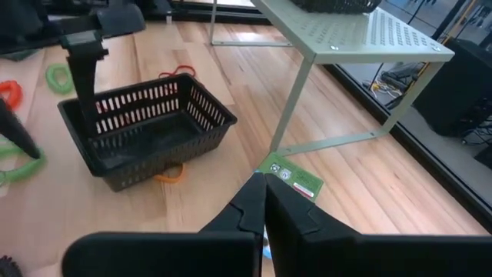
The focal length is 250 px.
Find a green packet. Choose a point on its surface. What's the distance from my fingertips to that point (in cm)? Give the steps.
Where the fingertips would meet: at (267, 182), depth ≈ 10.9 cm
Green packet: at (297, 178), depth ≈ 28.7 cm
Ahead = object depth − fingertip depth = 28.7 − 10.9 = 17.8 cm
Right of the fingertips ≈ 5.2 cm
Down from the fingertips ≈ 2.5 cm
Total distance = √(ahead² + right² + down²) = √(17.8² + 5.2² + 2.5²) = 18.7 cm
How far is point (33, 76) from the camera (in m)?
0.355
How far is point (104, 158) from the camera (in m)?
0.285
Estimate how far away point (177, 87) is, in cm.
32.9
